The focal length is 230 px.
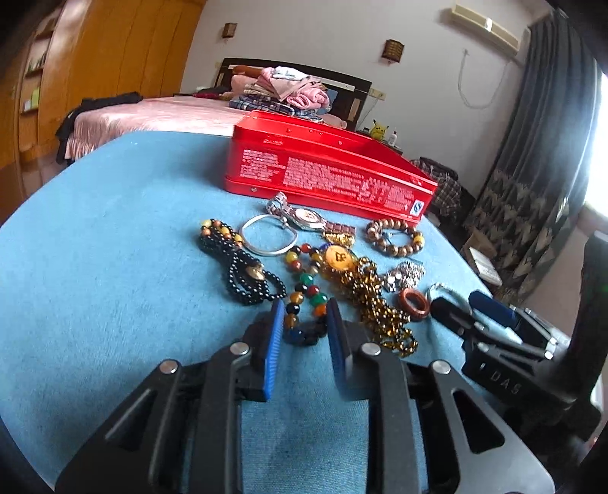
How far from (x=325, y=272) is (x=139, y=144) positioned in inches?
14.37

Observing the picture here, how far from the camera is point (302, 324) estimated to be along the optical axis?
0.394ft

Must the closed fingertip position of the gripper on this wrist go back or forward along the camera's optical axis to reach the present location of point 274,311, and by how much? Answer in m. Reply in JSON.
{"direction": "back", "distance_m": 0.028}

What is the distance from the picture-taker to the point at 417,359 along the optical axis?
0.398ft

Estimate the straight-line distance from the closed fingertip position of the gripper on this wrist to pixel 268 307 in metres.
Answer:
0.021

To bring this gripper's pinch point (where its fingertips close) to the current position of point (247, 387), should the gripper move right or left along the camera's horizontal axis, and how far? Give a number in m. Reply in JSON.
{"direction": "left", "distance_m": 0.017}

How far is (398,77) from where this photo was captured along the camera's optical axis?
5.700 feet

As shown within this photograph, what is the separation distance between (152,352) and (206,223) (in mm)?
95

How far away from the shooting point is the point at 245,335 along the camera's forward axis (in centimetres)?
8.3

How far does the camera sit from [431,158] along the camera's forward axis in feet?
6.635

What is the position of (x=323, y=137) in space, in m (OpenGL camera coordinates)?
(0.035, 0.210, -0.402)

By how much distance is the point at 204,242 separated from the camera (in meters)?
0.148

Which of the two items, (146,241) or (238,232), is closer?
(146,241)

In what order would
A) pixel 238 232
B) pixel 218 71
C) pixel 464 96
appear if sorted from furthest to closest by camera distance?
pixel 218 71 > pixel 464 96 > pixel 238 232

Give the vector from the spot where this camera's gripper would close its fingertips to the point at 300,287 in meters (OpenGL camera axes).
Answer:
(-0.003, 0.012, -0.009)

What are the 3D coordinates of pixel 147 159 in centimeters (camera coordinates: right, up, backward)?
(-21.0, 11.9, -24.2)

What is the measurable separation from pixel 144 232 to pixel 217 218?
6.3cm

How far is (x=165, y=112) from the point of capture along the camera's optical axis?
0.797 m

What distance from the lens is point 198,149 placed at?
310mm

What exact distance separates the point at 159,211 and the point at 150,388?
15.9cm

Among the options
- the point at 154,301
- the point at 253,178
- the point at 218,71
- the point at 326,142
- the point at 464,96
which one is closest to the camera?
the point at 154,301

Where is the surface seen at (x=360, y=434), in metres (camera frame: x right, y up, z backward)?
(0.025, -0.083, -0.078)

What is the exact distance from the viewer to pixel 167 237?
0.483ft

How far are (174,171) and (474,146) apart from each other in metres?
2.612

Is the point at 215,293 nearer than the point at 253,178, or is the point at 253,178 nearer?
the point at 215,293

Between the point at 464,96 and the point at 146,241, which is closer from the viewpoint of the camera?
the point at 146,241

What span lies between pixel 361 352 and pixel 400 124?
250.3 cm
